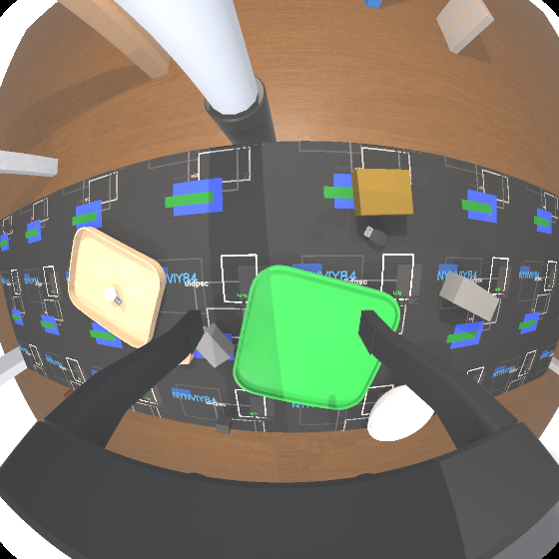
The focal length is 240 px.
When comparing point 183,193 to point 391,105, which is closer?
point 183,193

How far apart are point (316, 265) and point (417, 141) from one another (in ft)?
4.242

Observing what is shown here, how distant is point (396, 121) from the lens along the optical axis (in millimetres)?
1032

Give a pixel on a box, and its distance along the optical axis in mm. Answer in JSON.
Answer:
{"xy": [381, 192], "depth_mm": 269}

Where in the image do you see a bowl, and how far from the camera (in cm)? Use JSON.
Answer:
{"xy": [397, 414], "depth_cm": 37.4}

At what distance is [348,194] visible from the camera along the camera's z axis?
301mm

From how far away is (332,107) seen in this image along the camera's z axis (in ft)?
3.425

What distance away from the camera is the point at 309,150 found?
29.1 centimetres

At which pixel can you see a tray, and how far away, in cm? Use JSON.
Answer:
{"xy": [308, 338], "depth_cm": 34.8}

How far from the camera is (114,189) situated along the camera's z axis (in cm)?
31.4

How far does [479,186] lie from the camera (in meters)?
0.279

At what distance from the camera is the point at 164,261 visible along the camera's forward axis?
1.104 ft

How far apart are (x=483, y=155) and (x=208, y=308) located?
1819 millimetres

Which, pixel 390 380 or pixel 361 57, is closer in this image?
pixel 390 380

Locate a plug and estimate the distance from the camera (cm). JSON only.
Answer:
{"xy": [375, 236], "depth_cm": 30.2}

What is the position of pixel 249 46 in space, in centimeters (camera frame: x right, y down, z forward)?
(-18.7, -143.0, 95.8)

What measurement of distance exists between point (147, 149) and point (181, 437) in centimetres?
222.2

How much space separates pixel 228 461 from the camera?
1676mm

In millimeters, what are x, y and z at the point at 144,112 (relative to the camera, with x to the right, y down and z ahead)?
(-858, -1060, 1080)

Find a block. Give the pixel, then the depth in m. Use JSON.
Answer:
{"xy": [215, 345], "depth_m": 0.326}

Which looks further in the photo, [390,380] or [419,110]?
[419,110]

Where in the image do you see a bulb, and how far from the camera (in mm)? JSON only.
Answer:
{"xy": [112, 295], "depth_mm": 333}

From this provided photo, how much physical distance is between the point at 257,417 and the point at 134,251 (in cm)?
36.4
